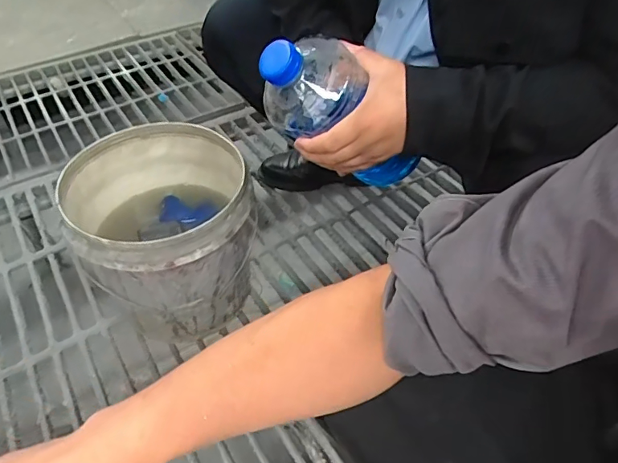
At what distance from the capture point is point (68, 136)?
132.4 cm

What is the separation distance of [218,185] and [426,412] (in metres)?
0.562

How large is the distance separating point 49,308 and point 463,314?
0.792 metres

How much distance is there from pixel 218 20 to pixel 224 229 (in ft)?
1.111

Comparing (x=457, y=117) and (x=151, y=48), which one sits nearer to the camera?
(x=457, y=117)

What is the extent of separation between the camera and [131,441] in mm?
292

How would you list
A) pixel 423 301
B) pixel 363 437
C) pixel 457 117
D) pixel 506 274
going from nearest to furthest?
pixel 506 274 → pixel 423 301 → pixel 363 437 → pixel 457 117

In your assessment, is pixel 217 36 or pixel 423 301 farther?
pixel 217 36

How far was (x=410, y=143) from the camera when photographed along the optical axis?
19.33 inches

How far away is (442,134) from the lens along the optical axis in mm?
475

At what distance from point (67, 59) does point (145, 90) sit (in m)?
0.344

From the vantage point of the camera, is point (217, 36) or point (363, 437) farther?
point (217, 36)

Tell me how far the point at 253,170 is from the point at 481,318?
0.897 meters

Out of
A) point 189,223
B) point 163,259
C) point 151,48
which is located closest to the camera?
point 163,259

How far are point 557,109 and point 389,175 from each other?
212 mm

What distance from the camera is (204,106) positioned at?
4.470 ft

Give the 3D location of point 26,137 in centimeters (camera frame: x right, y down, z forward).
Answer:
(-75.9, -25.2, 126.7)

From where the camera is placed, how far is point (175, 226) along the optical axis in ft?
2.559

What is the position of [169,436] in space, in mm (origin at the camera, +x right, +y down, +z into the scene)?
(-88, 129, 298)

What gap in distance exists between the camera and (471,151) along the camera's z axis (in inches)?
19.13

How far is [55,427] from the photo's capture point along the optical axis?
69.9cm

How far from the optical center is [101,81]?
145.1 centimetres

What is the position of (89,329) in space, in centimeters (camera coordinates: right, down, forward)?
(-37.7, 16.8, 81.3)
